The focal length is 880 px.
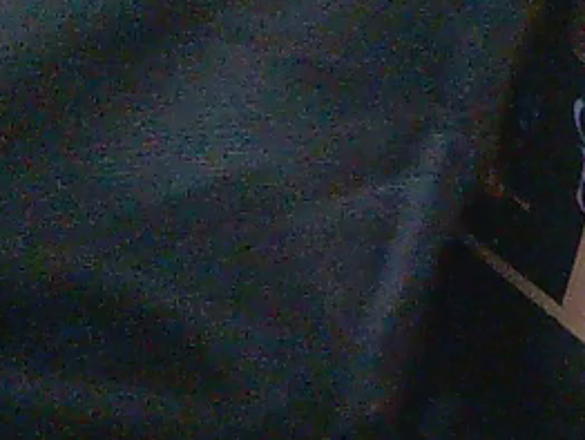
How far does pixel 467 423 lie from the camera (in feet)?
0.874

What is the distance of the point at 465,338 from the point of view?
27.3cm

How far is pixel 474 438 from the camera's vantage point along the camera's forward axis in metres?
0.263

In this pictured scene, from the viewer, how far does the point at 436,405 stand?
0.917ft

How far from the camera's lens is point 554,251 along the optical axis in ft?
0.768

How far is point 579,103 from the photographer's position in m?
0.219

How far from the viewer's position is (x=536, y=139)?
23.7 cm
